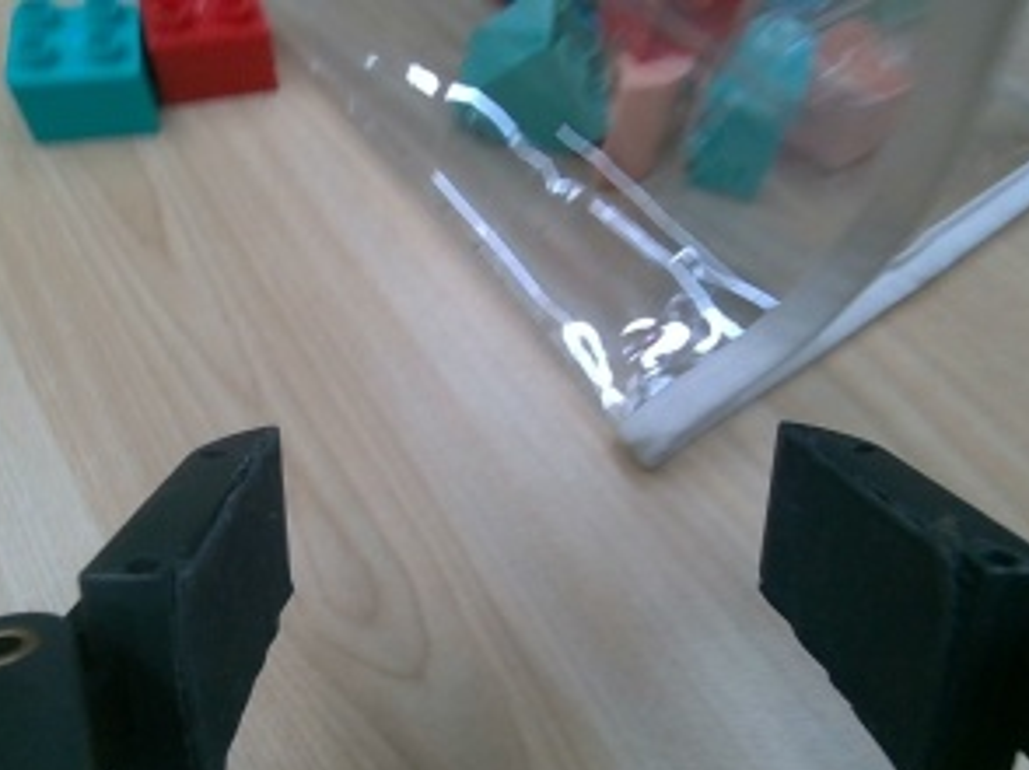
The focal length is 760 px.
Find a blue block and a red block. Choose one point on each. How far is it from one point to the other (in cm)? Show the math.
Blue block: at (78, 78), depth ~ 18.5 cm
Red block: at (211, 54), depth ~ 20.1 cm
Difference across the image ~ 3.1 cm
Depth difference = 20.1 - 18.5 = 1.6 cm
Distance = sqrt(difference across the image**2 + depth difference**2) = sqrt(3.1**2 + 1.6**2) = 3.5 cm
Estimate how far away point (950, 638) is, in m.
0.068
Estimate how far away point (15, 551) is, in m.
0.143
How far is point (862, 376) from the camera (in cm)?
17.8
